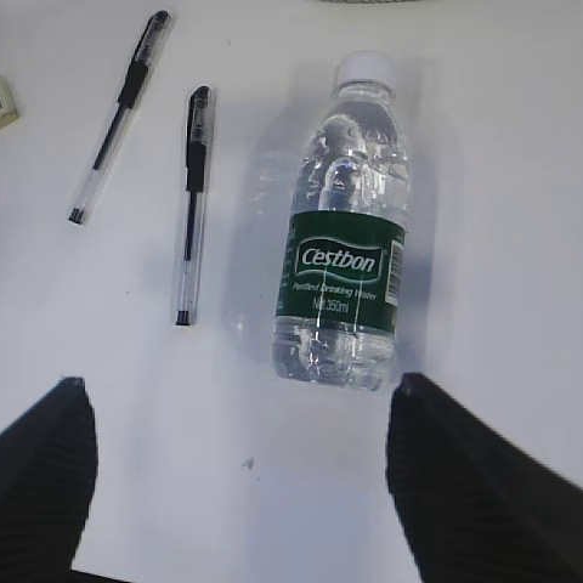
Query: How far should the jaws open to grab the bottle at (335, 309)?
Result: approximately 56mm
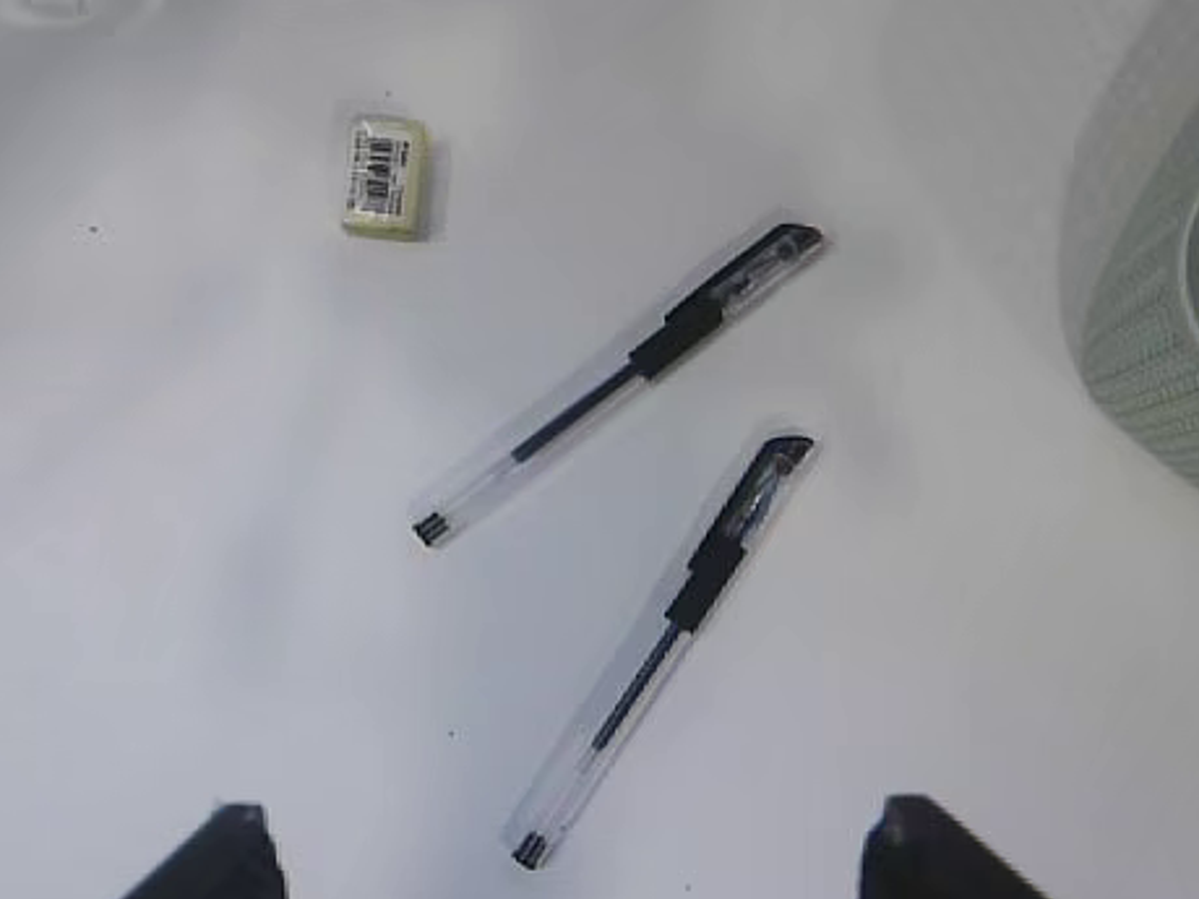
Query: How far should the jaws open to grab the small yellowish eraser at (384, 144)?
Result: approximately 23mm
